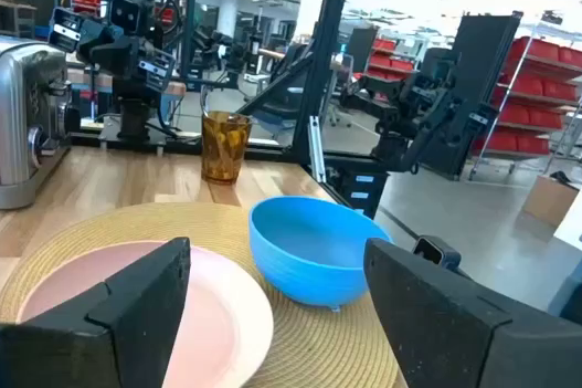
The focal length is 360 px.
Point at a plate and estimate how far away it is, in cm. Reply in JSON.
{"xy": [223, 337], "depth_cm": 30.0}
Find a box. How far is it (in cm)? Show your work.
Pixel: (550, 198)
Edge pixels: (540, 219), (558, 183)
Size in the image = √((558 − 540)² + (219 − 183)²) = 40 px
True size ≈ 35.4 cm
Depth = focal length × true size ÷ size in the image = 360 × 35.4 ÷ 40 = 318.6 cm
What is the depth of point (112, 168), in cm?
62.8
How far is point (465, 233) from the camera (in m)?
2.822
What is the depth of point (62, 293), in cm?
30.6
